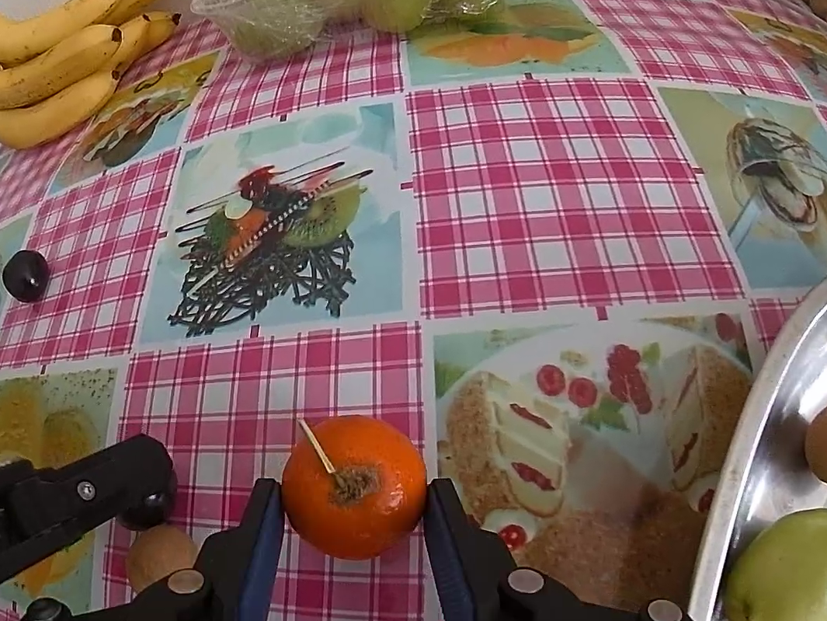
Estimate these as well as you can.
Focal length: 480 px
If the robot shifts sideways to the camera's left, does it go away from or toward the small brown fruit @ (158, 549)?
toward

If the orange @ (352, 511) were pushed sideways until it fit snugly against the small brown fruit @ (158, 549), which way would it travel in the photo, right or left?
left

